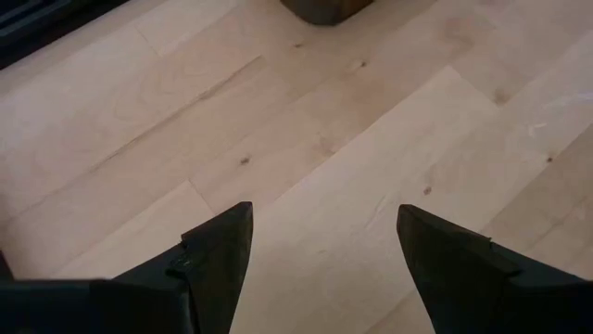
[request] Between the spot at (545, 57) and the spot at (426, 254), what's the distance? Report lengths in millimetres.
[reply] 232
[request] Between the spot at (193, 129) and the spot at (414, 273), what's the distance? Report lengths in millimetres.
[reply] 172
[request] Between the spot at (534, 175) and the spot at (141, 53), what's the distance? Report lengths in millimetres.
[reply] 295
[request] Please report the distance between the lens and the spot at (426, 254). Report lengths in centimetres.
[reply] 8.7
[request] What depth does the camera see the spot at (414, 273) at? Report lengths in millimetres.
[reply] 94
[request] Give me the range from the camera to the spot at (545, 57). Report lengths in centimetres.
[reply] 22.5
